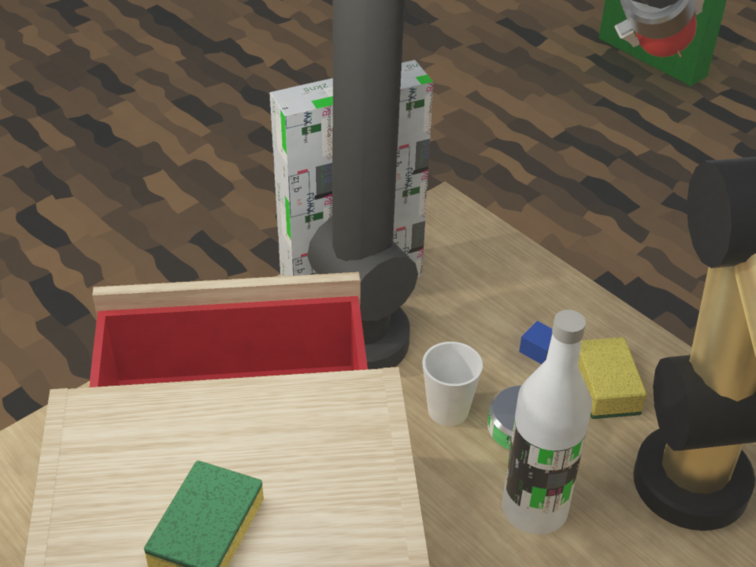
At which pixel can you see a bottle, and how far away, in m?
(549, 434), 1.139 m

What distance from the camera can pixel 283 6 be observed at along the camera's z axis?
3624 millimetres

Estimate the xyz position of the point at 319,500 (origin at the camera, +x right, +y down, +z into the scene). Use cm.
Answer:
(-4.8, 17.9, 92.7)

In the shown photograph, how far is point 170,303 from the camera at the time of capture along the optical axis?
114.5cm

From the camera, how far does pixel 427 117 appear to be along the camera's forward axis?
4.529 ft

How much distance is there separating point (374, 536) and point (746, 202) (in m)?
0.448

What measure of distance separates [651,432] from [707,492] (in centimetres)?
10.1

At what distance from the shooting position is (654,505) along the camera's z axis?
127.0 cm

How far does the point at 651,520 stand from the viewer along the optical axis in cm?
127.3

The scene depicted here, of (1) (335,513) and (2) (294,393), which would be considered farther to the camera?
(2) (294,393)

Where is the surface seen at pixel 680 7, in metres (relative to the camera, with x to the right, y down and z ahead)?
(0.352, -0.322, 1.309)

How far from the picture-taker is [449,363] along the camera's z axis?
4.499 feet

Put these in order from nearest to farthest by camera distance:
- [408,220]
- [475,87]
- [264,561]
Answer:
1. [264,561]
2. [408,220]
3. [475,87]

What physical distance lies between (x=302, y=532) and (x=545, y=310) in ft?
2.292

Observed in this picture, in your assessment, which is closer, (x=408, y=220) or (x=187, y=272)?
(x=408, y=220)

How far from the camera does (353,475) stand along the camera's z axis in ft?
3.105

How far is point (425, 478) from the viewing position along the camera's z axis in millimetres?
1312

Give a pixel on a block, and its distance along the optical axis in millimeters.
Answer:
(536, 342), 1434 millimeters

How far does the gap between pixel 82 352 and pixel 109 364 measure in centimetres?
141.2
